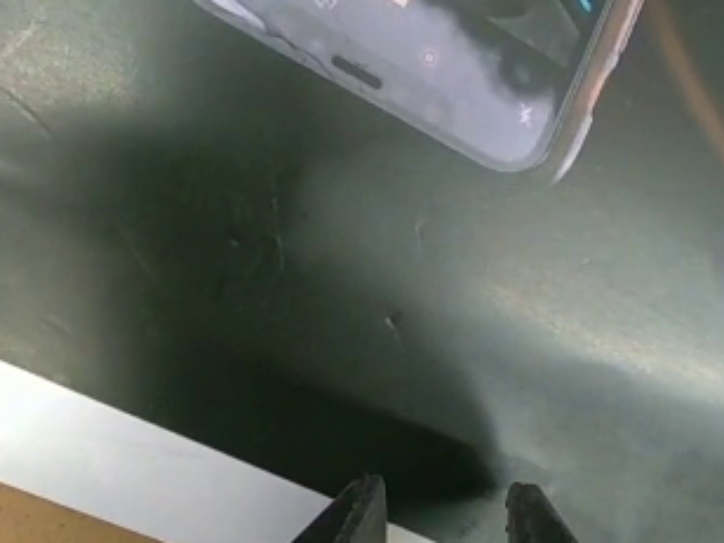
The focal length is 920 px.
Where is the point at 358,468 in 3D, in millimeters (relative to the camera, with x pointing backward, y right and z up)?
(-149, -1, -32)

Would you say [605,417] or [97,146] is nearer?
[97,146]

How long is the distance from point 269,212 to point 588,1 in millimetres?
59

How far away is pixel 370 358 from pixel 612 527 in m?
0.055

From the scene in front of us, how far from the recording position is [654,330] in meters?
0.156

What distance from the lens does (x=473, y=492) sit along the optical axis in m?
0.153

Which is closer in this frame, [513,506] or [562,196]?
[513,506]

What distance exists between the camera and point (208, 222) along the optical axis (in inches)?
5.49

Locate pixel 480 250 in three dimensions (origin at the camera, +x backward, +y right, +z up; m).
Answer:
(-0.149, 0.019, 0.003)

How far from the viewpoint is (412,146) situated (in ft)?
0.471

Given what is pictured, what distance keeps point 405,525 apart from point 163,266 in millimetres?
57

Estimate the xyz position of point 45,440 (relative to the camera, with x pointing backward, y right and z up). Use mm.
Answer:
(-139, -46, -25)

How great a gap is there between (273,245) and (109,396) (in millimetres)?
33

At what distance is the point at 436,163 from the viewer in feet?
0.475

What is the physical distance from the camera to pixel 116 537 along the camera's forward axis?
14.3 centimetres

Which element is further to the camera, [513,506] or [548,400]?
[548,400]

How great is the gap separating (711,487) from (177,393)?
3.77 inches

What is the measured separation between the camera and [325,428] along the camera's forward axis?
147 millimetres

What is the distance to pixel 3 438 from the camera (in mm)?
138

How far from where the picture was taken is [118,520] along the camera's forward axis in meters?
0.143

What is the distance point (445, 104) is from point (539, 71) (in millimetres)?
16
